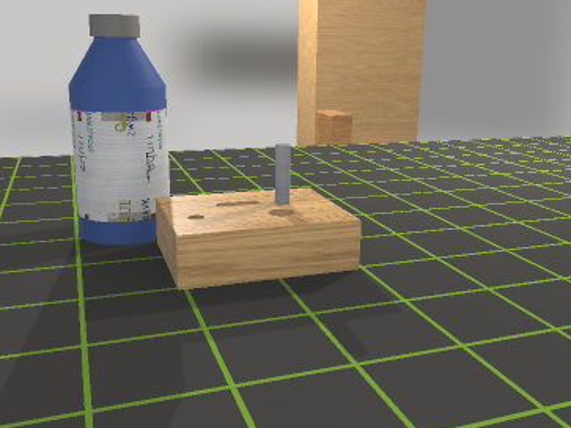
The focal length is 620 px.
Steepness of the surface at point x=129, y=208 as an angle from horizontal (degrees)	90
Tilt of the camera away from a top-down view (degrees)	74
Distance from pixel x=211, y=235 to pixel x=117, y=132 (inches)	4.0
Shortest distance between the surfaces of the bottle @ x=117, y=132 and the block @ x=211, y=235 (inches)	0.2
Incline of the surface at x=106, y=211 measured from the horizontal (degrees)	90
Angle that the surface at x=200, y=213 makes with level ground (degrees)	3
